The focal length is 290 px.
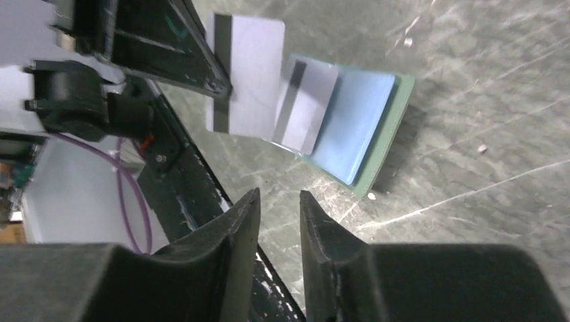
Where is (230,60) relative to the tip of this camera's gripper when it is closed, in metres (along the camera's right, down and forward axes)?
(-0.037, -0.089, 0.059)

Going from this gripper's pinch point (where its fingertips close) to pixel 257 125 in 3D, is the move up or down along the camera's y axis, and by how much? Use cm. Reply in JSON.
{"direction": "up", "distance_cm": 4.5}

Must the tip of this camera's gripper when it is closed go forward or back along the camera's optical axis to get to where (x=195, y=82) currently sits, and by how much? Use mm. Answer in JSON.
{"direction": "forward", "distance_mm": 58}

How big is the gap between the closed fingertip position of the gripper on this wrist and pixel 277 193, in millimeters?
175

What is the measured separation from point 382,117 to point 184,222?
0.30 metres

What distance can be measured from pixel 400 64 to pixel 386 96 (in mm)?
57

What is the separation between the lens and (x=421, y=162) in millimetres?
245

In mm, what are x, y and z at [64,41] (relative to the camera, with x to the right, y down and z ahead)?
(-130, -68, 166)

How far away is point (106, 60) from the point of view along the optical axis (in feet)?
0.61

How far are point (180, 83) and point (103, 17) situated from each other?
5.7 cm

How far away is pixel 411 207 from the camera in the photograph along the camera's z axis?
0.25 metres

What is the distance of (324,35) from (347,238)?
27.1 centimetres

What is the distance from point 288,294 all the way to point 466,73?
265 mm

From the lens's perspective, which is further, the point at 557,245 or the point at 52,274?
the point at 557,245

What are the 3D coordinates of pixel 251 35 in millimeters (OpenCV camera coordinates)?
(-27, -87, 203)

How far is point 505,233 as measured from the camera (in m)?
0.21

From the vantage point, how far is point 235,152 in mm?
363

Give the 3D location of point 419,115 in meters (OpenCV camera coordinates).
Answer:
(0.111, -0.038, 0.249)

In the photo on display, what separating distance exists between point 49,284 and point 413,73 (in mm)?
276

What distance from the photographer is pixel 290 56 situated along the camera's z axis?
1.080 ft

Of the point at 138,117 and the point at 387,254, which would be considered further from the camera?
the point at 138,117

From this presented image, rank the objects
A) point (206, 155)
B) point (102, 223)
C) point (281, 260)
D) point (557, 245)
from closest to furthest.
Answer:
1. point (557, 245)
2. point (281, 260)
3. point (206, 155)
4. point (102, 223)

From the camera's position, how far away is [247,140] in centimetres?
35.4

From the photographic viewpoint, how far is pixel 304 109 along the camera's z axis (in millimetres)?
289

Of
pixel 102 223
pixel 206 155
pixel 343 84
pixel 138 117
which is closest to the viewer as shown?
pixel 343 84

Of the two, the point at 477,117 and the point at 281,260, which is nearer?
the point at 477,117

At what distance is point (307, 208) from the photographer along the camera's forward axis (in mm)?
114
